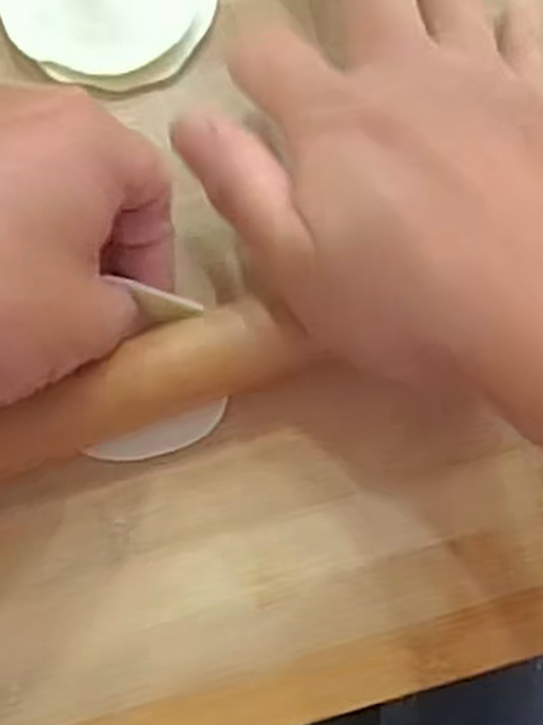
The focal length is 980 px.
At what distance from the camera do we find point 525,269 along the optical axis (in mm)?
257

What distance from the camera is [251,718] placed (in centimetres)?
29.2

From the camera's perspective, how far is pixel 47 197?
0.23 m

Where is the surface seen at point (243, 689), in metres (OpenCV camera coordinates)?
(-0.008, 0.101, 0.294)

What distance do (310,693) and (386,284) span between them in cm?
12.6

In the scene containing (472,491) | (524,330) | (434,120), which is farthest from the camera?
(472,491)

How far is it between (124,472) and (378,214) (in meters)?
0.11

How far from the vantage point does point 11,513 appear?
11.74 inches

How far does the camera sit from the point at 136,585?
0.30 m

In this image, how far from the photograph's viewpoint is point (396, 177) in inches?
10.81

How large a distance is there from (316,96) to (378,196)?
4.5 centimetres

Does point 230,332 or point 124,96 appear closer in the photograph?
point 230,332

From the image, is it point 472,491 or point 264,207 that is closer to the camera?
point 264,207

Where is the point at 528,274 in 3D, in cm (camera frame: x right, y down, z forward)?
(6.3, -2.1, 25.6)

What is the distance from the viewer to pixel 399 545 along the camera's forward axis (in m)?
0.31

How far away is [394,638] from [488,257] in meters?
0.12

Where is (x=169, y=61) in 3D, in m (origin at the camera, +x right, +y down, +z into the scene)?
(-0.035, -0.101, 0.348)

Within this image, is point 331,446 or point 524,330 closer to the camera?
point 524,330

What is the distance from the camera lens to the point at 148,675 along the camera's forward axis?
291mm

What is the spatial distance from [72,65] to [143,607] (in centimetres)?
18.2

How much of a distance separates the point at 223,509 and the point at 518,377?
10.1cm

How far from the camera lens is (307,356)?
0.971 ft

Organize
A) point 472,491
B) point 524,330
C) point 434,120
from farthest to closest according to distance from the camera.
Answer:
point 472,491
point 434,120
point 524,330
